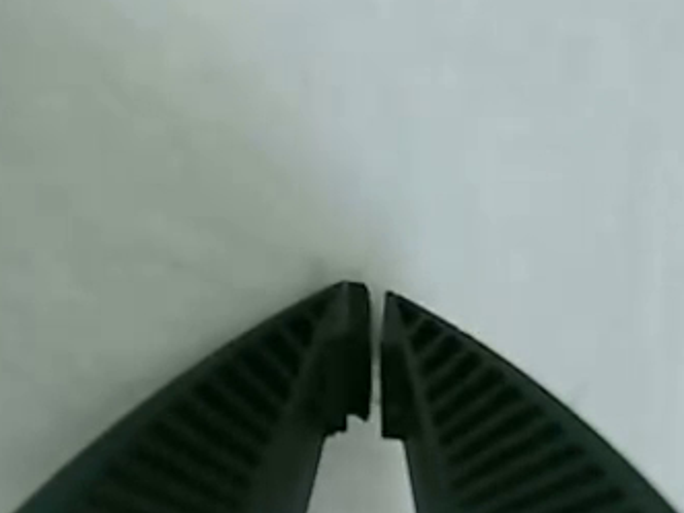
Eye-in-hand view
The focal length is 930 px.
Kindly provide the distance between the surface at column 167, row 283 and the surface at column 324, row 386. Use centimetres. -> 2.5 centimetres
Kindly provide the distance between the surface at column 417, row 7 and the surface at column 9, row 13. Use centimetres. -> 5.0 centimetres
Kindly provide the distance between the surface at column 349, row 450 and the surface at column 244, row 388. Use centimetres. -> 2.6 centimetres
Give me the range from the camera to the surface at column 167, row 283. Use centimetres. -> 12.3 centimetres
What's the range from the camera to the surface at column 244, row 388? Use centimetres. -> 10.9 centimetres
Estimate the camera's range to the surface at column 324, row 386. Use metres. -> 0.115 metres
